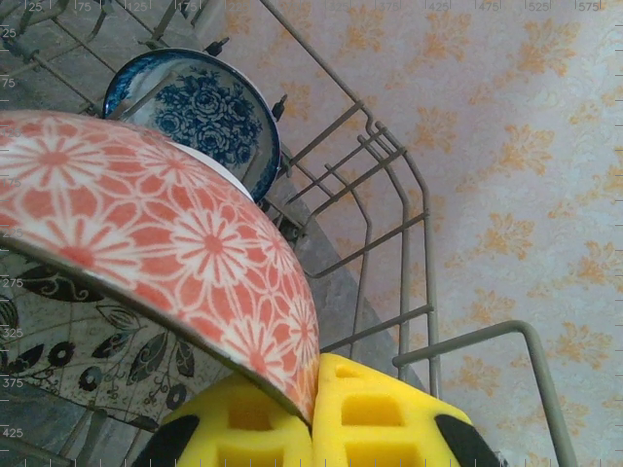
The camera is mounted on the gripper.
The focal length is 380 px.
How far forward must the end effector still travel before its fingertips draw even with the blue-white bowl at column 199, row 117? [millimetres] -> 225
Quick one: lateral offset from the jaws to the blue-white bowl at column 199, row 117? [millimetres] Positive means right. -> -87
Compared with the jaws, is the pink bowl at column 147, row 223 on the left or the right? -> left
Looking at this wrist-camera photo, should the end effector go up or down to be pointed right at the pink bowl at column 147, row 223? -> up
